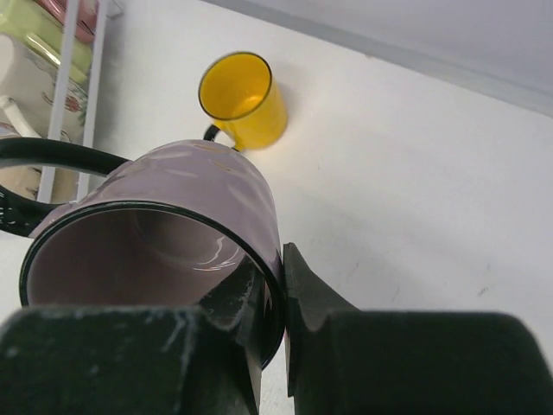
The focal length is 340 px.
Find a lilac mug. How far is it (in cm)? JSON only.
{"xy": [193, 209], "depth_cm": 10.0}
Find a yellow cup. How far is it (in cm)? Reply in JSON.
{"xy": [238, 92], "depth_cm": 44.3}
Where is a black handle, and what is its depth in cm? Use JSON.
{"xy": [22, 213], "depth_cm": 10.9}
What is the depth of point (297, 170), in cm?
41.9
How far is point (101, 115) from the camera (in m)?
0.54
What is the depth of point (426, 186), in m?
0.37
